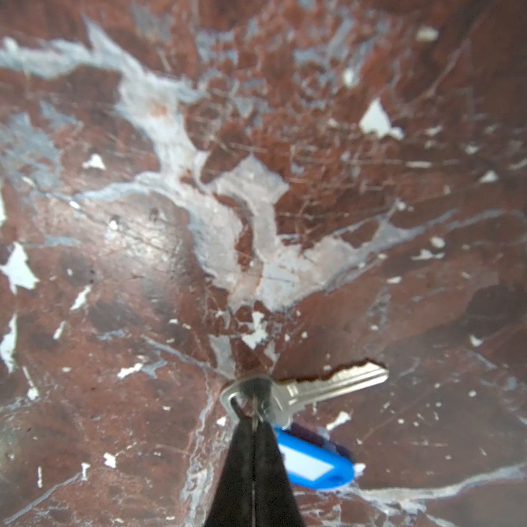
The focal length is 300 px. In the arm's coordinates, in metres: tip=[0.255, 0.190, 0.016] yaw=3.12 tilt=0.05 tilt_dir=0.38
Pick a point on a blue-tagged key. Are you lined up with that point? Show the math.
Blue-tagged key: pixel (329, 382)
Where the gripper would land: (247, 408)
Gap right in the picture ≈ 0.027 m
Gap up in the picture ≈ 0.013 m
Picture right, in the arm's axes = (cos(yaw), sin(yaw)) = (cos(3.12), sin(3.12)) = (-1.000, 0.022)
Picture up, in the arm's axes = (-sin(yaw), cos(yaw)) = (-0.022, -1.000)
Move = gap right * picture right + gap up * picture up = 0.027 * (-1.000, 0.022) + 0.013 * (-0.022, -1.000) = (-0.027, -0.012) m
Goal = tip + move = (0.255, 0.190) + (-0.027, -0.012) = (0.228, 0.178) m
Length of the move = sqrt((-0.027)^2 + (-0.012)^2) = 0.030 m
Lined up (within 0.02 m)? 0.030 >= 0.02, so no
